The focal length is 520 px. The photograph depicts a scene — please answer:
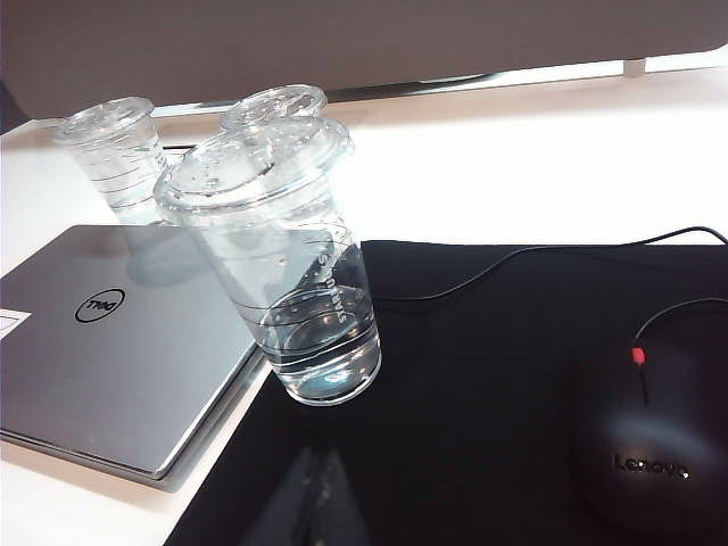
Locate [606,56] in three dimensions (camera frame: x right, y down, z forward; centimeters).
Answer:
(27.0, -24.6, 59.5)

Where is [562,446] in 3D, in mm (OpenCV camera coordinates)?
(93, 85, 251)

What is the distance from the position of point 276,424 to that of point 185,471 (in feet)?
0.179

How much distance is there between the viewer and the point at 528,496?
0.773 ft

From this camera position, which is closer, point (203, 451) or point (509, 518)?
point (509, 518)

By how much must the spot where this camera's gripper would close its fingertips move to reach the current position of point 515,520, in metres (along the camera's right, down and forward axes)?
(0.073, 0.072, 0.133)

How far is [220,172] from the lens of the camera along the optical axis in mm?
235

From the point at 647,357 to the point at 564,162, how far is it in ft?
0.893

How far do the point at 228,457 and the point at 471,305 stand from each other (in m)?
0.177

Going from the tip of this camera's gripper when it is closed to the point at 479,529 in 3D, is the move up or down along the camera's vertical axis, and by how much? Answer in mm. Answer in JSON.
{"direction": "down", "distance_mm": 77}

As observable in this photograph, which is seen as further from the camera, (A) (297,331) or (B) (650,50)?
(B) (650,50)

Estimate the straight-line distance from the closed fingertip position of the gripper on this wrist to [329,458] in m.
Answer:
0.190

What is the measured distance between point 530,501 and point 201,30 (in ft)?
2.503

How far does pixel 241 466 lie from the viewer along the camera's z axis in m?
0.285

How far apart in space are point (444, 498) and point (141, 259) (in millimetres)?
350

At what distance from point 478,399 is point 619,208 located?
21.6 centimetres

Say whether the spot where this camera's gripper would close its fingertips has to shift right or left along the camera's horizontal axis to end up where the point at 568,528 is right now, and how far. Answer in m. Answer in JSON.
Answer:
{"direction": "right", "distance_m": 0.093}

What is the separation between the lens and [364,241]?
43.8cm

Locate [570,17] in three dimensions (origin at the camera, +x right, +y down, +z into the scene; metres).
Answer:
(0.224, -0.284, 0.582)

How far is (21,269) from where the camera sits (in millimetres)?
512

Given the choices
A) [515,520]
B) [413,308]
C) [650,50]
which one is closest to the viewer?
[515,520]

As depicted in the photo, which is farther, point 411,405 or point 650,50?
point 650,50

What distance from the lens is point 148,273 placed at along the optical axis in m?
0.446

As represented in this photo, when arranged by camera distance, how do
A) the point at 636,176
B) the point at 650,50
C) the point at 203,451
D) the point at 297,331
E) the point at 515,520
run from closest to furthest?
the point at 515,520 → the point at 297,331 → the point at 203,451 → the point at 636,176 → the point at 650,50

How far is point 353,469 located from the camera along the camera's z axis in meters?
0.268

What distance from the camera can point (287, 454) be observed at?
0.284 meters

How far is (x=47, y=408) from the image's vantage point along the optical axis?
337 millimetres
